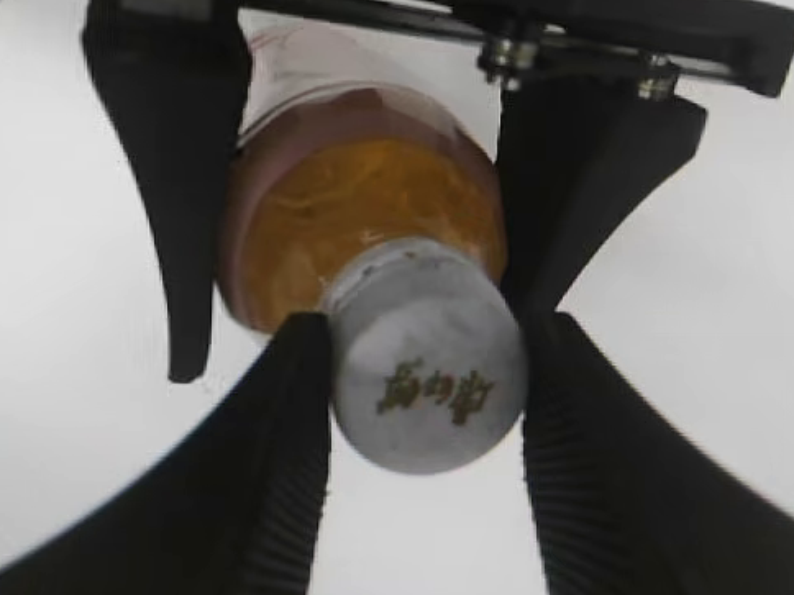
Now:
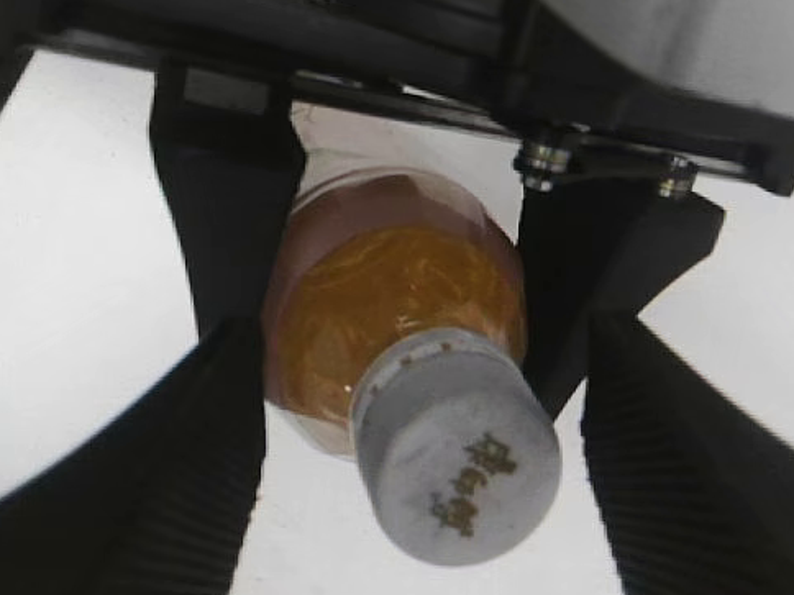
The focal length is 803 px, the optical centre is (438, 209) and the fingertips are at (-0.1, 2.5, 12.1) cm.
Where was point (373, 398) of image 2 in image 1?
[334, 307]
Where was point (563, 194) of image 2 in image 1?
[534, 97]
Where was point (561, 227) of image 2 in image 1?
[534, 140]
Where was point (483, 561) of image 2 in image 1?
[451, 468]
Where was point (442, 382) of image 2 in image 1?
[403, 288]
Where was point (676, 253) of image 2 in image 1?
[658, 157]
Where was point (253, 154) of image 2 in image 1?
[196, 59]
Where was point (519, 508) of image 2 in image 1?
[486, 417]
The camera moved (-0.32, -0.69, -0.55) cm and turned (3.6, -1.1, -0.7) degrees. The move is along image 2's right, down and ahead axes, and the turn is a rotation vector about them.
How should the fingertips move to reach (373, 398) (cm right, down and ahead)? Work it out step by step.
In image 1: (334, 307)
Lens distortion: small
Corrected for the turn = (334, 307) rotated by (-3.6, 1.1, 0.7) degrees = (347, 357)
Parallax in y = 357 - 398 = -41 px
Pixels from centre = 357 - 209 = 148 px
Depth = (focal length * move down - pixels from centre * move ahead) / parallax = (803 * (-0.69) - 148 * (-0.55)) / (-41) = (-554.07 - (-81.4)) / (-41) = -472.67 / (-41) = 11.5 cm
Right of the camera = (x - centre x) * depth / focal length = (373 - 438) * 11.5 / 803 = -0.9 cm
Down from the camera = (y - centre y) * depth / focal length = (398 - 209) * 11.5 / 803 = 2.7 cm
From the fingertips = (right, down, depth) - fingertips = (-0.9, 2.7, 11.5) - (-0.1, 2.5, 12.1) = (-0.8, 0.2, -0.6) cm
Is that point where the fingertips would close? yes
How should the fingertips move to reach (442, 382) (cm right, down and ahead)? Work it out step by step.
In image 1: (403, 288)
Lens distortion: small
Corrected for the turn = (403, 288) rotated by (-3.6, 1.1, 0.7) degrees = (417, 339)
Parallax in y = 339 - 382 = -43 px
Pixels from centre = 339 - 209 = 130 px
Depth = (focal length * move down - pixels from centre * move ahead) / parallax = (803 * (-0.69) - 130 * (-0.55)) / (-43) = (-554.07 - (-71.5)) / (-43) = -482.57 / (-43) = 11.2 cm
Right of the camera = (x - centre x) * depth / focal length = (442 - 438) * 11.2 / 803 = 0.1 cm
Down from the camera = (y - centre y) * depth / focal length = (382 - 209) * 11.2 / 803 = 2.4 cm
From the fingertips = (right, down, depth) - fingertips = (0.1, 2.4, 11.2) - (-0.1, 2.5, 12.1) = (0.2, -0.1, -0.9) cm
Is that point where the fingertips would close? yes
